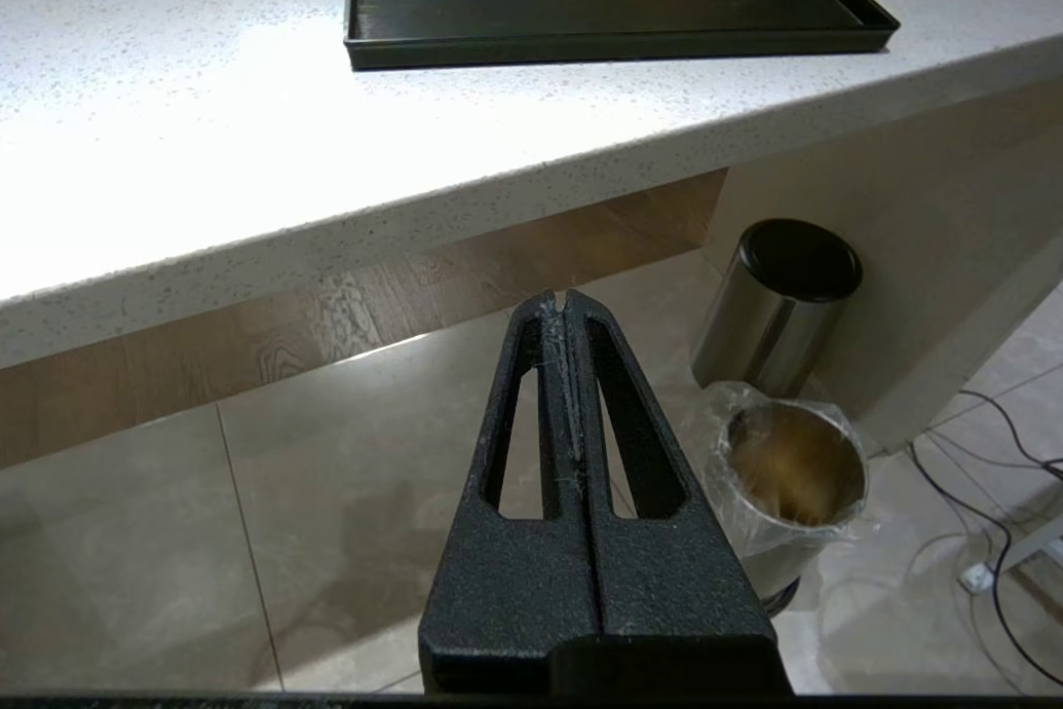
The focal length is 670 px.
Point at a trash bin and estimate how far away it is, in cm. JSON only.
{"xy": [792, 281], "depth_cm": 109.3}
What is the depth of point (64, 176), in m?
0.305
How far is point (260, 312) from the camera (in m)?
1.433
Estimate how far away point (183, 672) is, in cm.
95.4
